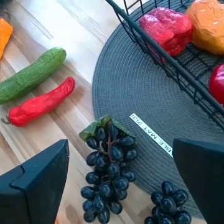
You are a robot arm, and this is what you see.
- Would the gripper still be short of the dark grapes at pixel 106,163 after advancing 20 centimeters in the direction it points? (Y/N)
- N
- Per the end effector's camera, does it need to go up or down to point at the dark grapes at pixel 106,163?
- Down
